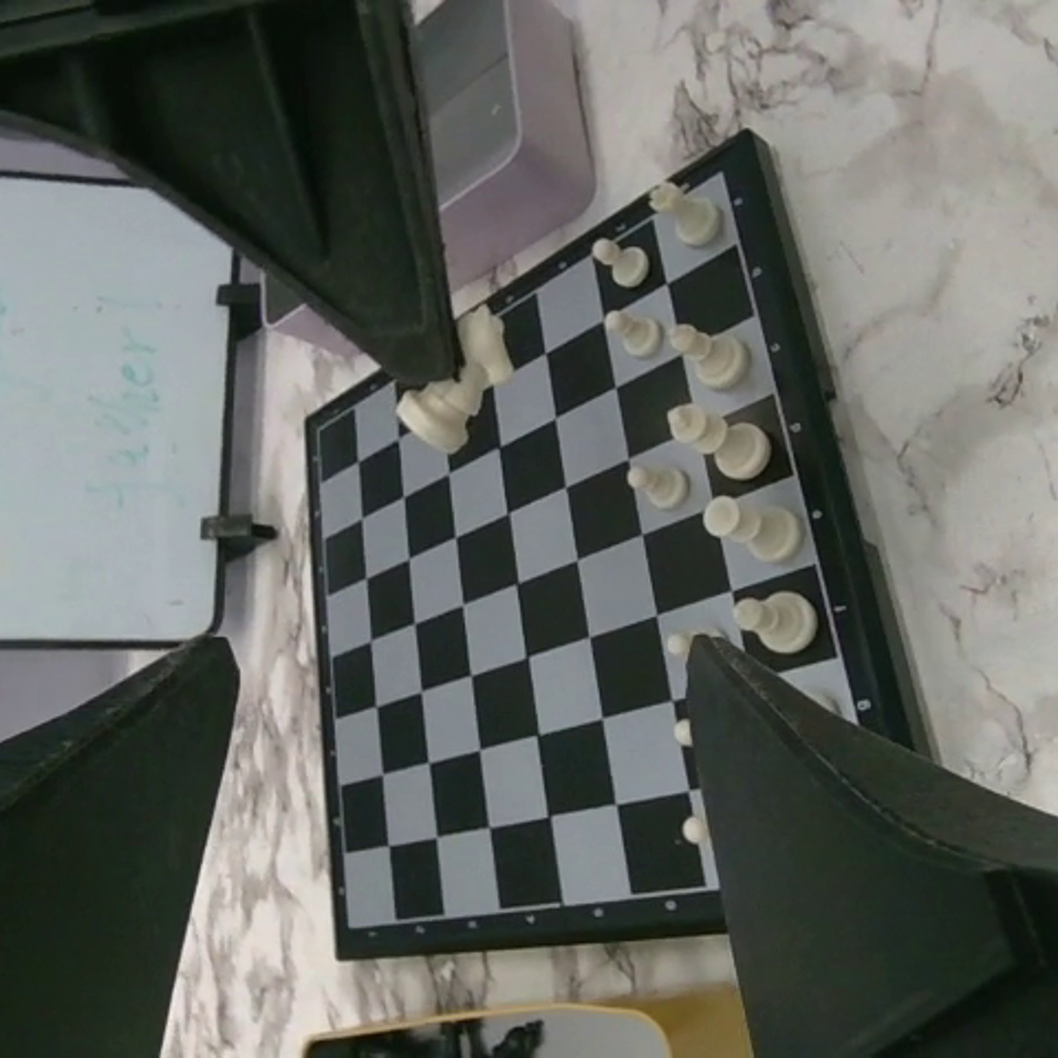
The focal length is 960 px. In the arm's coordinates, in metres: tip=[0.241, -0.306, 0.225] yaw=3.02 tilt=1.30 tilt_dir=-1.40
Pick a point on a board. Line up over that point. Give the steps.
Board: at (512, 583)
Where the gripper would land: (958, 744)
Error right in the picture: about -0.163 m
Error up in the picture: about 0.077 m
Picture right, in the arm's axes = (cos(yaw), sin(yaw)) = (cos(3.02), sin(3.02)) = (-0.993, 0.121)
Picture up, in the arm's axes = (-sin(yaw), cos(yaw)) = (-0.121, -0.993)
Move = error right * picture right + error up * picture up = -0.163 * (-0.993, 0.121) + 0.077 * (-0.121, -0.993) = (0.153, -0.096) m
Target = tip + move = (0.241, -0.306) + (0.153, -0.096) = (0.394, -0.402) m
Distance to move = sqrt(0.153^2 + (-0.096)^2) = 0.181 m
Lined up to begin with (within 0.02 m)? 0.181 >= 0.02, so no
